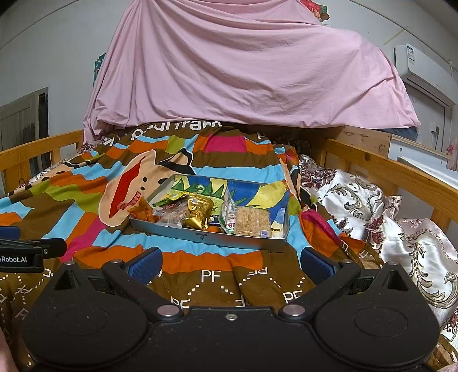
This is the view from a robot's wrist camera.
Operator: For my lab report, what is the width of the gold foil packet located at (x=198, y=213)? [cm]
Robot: About 5.0 centimeters
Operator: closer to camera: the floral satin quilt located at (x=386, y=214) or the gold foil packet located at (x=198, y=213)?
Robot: The floral satin quilt
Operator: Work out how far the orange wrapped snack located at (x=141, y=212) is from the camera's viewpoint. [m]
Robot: About 0.460 meters
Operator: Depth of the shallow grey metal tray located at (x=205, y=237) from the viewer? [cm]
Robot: About 42.2 centimeters
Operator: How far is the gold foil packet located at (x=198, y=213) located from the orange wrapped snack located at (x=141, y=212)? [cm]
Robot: About 13.4 centimeters
